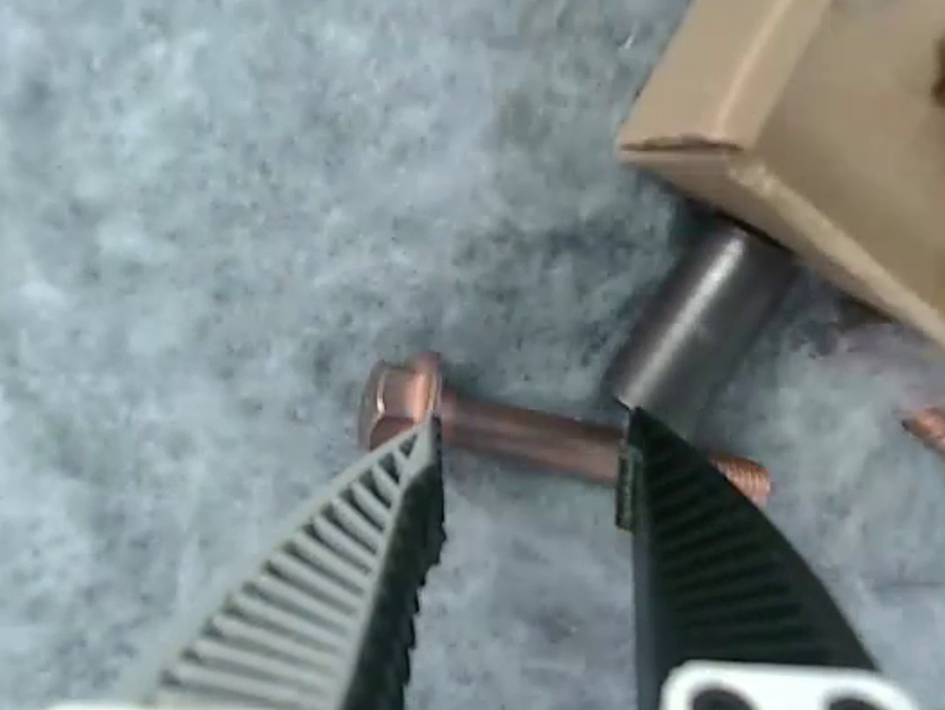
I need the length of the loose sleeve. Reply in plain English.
3.2 cm or so.
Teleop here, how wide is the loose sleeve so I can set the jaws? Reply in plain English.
Close to 1.7 cm.
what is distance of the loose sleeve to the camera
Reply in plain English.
I'd estimate 12.7 cm.
